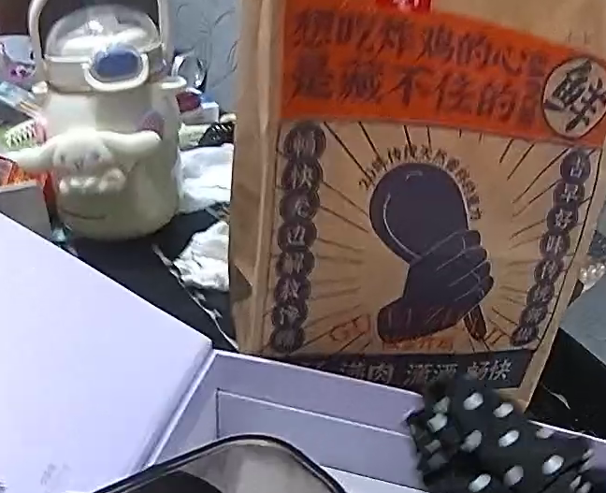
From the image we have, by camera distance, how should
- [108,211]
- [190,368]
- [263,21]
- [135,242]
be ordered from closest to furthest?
[263,21]
[190,368]
[108,211]
[135,242]

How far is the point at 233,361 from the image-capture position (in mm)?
231

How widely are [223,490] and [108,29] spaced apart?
32.6 centimetres

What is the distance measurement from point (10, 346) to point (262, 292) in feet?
0.319

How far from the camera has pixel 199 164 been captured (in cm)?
48.8

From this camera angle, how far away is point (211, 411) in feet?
0.784

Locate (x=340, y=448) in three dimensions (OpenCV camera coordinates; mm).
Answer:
(18, 88, 242)

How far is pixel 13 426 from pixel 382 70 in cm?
17.0

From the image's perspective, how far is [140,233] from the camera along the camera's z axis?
0.398 m

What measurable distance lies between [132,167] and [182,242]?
76mm

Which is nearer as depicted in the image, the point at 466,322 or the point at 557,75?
the point at 557,75

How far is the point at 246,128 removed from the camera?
212mm

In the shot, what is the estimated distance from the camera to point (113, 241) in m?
0.398

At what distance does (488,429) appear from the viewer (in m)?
0.108

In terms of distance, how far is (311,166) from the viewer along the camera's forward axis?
0.664 ft

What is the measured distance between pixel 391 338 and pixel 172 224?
23.6 centimetres

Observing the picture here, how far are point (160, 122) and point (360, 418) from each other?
0.230m

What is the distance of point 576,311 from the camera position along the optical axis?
76.7 cm

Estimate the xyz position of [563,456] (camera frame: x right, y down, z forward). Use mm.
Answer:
(53, 38, 99)

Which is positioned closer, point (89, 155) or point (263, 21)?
point (263, 21)

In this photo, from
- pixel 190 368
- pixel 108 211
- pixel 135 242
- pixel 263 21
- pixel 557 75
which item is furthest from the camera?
pixel 135 242

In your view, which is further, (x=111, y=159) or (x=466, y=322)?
(x=111, y=159)

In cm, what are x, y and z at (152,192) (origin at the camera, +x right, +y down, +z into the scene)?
(-10.0, -3.8, 37.8)
